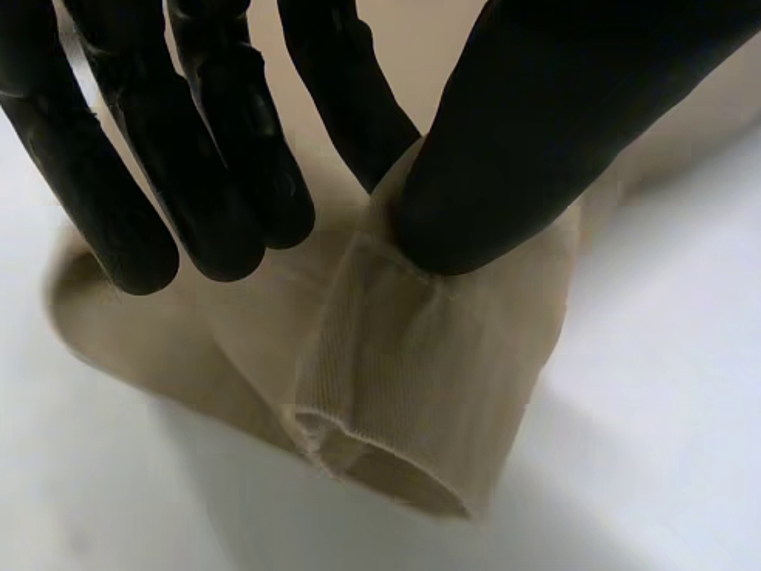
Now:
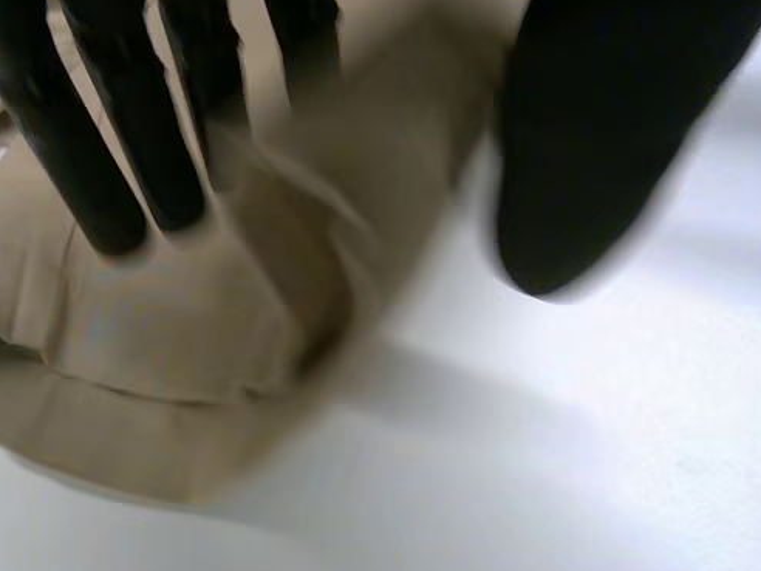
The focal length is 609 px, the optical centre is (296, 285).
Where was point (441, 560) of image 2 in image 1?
out of view
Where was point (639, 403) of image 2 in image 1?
out of view
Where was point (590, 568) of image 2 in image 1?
out of view
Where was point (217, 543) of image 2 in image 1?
out of view
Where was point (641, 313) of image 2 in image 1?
out of view
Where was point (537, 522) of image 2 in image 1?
out of view
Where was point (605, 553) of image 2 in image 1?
out of view
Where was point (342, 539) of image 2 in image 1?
out of view
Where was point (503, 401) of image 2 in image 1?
out of view
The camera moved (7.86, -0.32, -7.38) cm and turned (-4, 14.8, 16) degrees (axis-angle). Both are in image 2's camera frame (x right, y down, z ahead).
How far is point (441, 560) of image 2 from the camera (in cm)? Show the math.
In image 1: out of view, so can't triangulate
Depth ≈ 18.1 cm
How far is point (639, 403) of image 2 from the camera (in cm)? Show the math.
In image 1: out of view, so can't triangulate
Depth ≈ 18.9 cm
